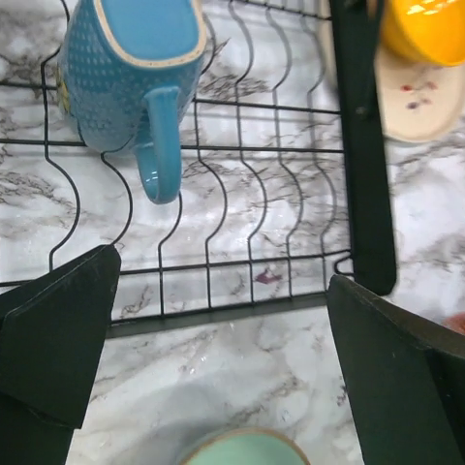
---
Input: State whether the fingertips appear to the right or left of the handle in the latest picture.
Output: right
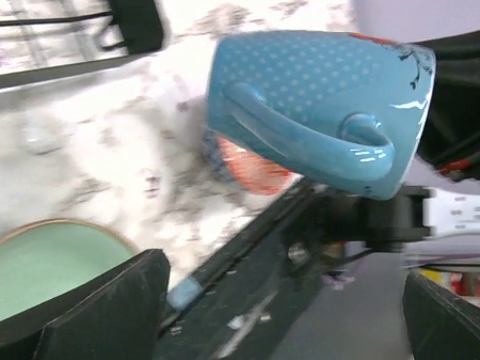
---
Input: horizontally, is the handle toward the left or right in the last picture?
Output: right
